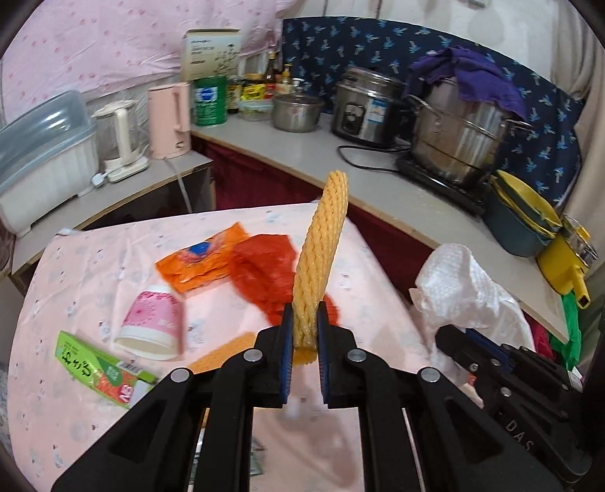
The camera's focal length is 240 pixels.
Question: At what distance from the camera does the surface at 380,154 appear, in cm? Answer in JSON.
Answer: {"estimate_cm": 70}

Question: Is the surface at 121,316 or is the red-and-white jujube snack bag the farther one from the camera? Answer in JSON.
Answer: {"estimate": null}

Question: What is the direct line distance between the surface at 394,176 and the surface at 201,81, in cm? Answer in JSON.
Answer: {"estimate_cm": 70}

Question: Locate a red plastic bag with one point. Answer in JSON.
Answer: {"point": [264, 274]}

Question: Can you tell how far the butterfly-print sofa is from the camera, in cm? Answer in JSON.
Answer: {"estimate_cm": null}

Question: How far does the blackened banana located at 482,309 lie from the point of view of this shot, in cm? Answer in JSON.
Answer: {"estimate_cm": null}

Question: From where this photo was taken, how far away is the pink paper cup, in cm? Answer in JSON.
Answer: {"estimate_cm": 21}

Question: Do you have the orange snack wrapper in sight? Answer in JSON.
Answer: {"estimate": true}

